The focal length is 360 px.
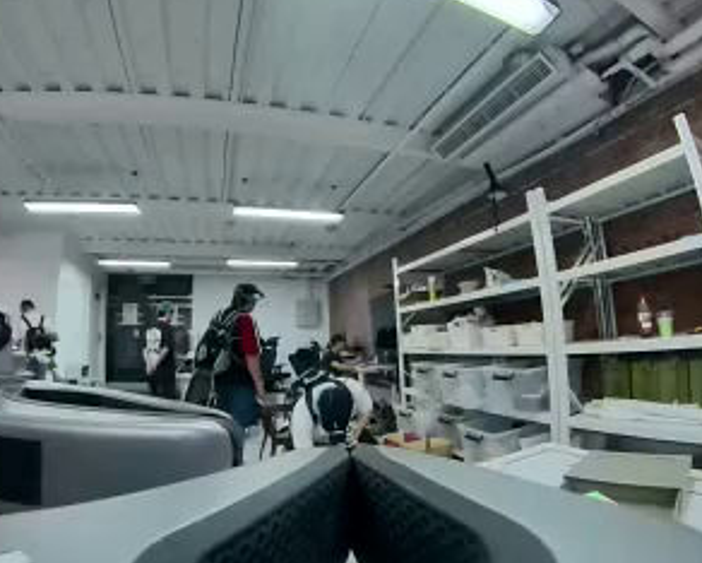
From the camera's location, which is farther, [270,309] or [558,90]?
[270,309]

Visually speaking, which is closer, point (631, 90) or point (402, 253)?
point (631, 90)

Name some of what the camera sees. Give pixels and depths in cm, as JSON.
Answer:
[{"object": "container", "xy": [640, 477], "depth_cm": 56.8}]

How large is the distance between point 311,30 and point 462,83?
1.084 meters

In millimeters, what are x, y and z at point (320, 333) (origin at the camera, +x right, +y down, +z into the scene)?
(-523, 908, 6297)

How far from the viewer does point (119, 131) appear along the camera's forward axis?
2.633 meters

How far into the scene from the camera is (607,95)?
197.6cm

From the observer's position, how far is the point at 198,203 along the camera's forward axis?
13.757ft

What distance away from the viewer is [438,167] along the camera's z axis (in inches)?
146.73

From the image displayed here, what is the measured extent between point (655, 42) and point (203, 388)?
377.5cm

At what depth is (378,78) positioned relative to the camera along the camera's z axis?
232.5 cm

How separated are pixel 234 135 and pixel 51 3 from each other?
1.748m

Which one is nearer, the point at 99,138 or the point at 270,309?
the point at 99,138

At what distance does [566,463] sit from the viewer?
843 mm

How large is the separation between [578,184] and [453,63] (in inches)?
52.32

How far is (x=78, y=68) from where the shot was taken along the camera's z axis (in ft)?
6.050

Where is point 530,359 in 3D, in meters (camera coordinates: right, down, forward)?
(1.334, 0.592, 2.537)

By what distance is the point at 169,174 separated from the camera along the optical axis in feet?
11.439
